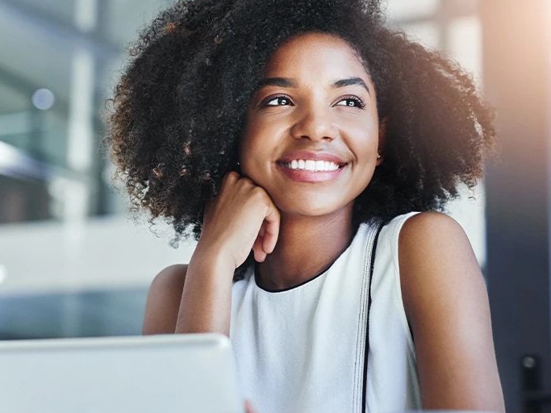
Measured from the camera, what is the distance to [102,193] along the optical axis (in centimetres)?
305

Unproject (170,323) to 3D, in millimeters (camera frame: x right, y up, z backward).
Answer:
(-140, -157, -1383)

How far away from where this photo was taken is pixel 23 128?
10.4ft

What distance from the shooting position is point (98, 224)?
304cm

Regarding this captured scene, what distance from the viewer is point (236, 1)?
1.33 metres

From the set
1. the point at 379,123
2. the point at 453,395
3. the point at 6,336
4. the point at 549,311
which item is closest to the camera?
the point at 453,395

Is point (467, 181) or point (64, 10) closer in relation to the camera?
point (467, 181)

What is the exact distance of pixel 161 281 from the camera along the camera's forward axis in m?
1.42

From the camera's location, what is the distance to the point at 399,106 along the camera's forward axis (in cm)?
139

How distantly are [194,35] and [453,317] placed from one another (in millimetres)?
519

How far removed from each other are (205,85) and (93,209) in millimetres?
1810

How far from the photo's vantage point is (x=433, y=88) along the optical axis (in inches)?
55.6

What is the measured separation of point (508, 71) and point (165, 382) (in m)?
1.58

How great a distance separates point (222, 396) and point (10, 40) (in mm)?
2729

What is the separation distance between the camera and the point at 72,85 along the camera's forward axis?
10.3 ft

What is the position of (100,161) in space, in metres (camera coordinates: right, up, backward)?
(-0.52, 0.13, -3.09)

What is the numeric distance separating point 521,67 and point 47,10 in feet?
5.38

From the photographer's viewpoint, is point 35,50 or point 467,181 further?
point 35,50

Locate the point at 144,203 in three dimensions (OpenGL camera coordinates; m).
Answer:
(-0.19, 0.00, -1.46)

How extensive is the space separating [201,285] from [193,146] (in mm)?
230

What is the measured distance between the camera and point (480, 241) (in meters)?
2.14

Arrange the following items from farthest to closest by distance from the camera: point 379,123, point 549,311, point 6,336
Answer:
point 6,336 > point 549,311 > point 379,123

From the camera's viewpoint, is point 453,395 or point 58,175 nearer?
point 453,395
